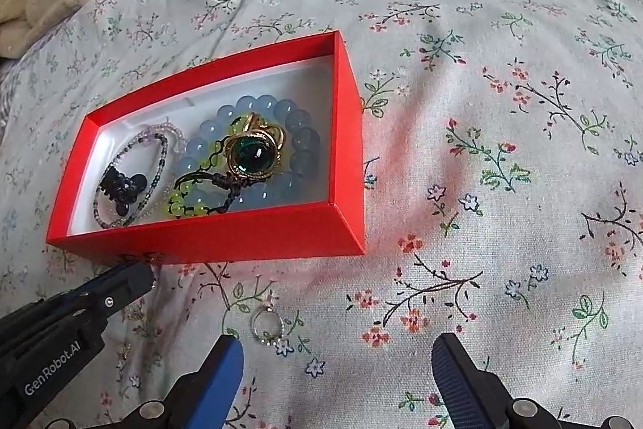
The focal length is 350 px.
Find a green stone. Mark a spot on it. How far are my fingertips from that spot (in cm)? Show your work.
Where the fingertips would meet: at (341, 347), depth ~ 12.9 cm
Green stone: at (253, 154), depth ~ 13.1 cm
Ahead = object depth - fingertip depth = 13.1 - 12.9 = 0.2 cm
Right of the fingertips ~ -3.5 cm
Down from the fingertips ~ -7.4 cm
Distance = sqrt(ahead**2 + right**2 + down**2) = sqrt(0.2**2 + (-3.5)**2 + (-7.4)**2) = 8.2 cm
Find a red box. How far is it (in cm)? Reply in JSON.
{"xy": [313, 228], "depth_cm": 13.3}
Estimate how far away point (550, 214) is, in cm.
14.7
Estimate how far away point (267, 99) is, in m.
0.152
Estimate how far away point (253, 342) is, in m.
0.163
